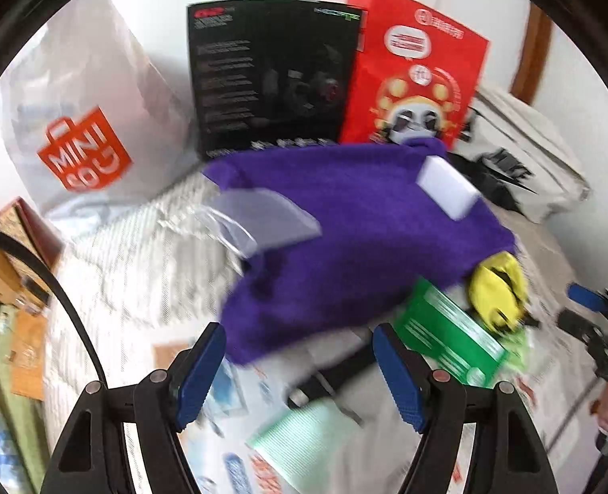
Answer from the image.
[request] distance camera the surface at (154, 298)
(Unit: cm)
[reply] Roughly 19.9 centimeters
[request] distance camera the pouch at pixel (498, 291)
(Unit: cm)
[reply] Roughly 17.3 centimeters
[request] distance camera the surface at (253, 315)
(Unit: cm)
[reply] Roughly 16.2 centimeters
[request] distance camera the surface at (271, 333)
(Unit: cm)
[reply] Roughly 16.9 centimeters
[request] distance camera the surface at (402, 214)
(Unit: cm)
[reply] Roughly 28.8 centimeters
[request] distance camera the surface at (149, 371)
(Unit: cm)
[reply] Roughly 15.6 centimeters
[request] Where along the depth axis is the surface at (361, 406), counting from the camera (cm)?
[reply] Roughly 15.8 centimeters
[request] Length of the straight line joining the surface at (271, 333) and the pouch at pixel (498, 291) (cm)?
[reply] Roughly 20.6 centimeters
